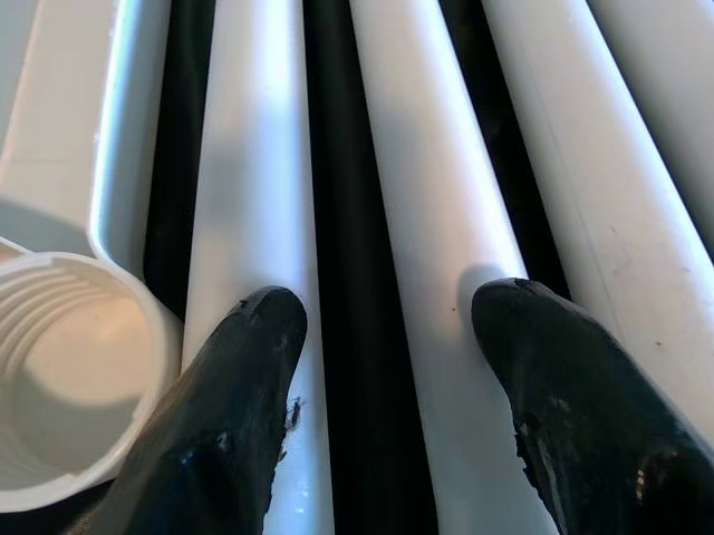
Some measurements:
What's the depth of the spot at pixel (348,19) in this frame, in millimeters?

roughly 156 mm

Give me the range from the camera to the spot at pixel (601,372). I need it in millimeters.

roughly 63 mm

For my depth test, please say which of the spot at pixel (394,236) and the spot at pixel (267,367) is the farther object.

the spot at pixel (394,236)

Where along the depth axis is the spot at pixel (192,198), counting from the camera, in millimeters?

roughly 134 mm

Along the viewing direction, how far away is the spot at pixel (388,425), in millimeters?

roughly 110 mm

